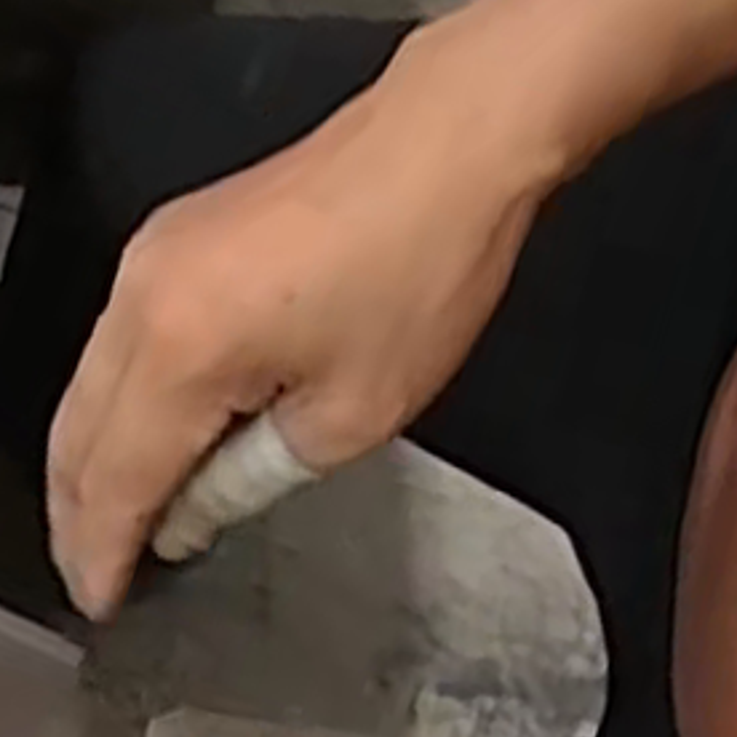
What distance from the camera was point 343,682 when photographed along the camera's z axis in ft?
3.671

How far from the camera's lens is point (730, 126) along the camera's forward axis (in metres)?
0.499

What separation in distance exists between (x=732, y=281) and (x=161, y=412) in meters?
0.227

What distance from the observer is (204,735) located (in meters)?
1.084

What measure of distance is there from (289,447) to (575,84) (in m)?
0.100

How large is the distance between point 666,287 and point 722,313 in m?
0.018

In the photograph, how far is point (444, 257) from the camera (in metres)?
0.383

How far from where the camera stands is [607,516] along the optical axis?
60.2 centimetres

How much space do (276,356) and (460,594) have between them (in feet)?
2.604

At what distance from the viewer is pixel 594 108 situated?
1.294ft

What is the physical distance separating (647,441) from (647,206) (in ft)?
0.298

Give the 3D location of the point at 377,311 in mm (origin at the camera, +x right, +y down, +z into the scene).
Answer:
(2, -12, 380)

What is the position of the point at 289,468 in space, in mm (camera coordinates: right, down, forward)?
(-17, 22, 395)

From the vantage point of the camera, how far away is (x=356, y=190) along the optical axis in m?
0.380

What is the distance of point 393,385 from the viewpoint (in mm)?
387

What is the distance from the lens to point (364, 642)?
112.9cm

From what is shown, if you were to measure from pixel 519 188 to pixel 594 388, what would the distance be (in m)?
0.202

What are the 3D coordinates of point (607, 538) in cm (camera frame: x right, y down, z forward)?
(7.8, 5.5, 60.5)
